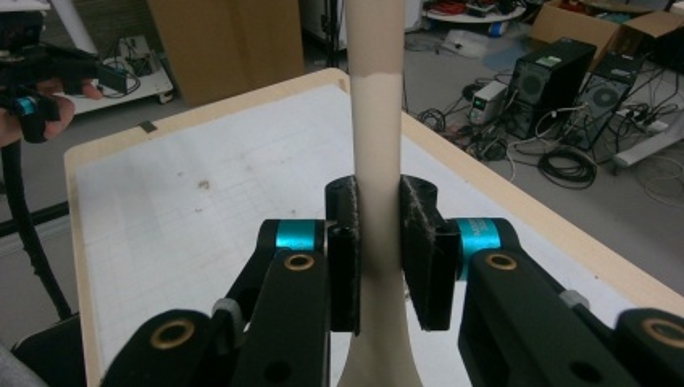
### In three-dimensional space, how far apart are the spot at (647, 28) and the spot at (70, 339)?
approx 263.3 centimetres

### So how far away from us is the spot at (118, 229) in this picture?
Close to 47.7 centimetres.

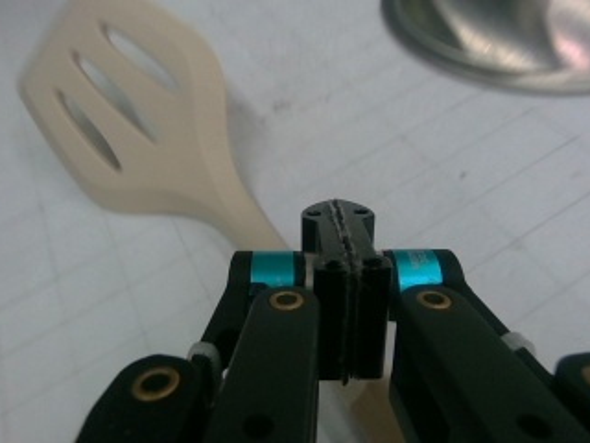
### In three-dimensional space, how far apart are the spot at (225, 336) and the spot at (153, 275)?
approx 8.2 centimetres

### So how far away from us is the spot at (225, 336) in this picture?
Close to 6.9 centimetres.

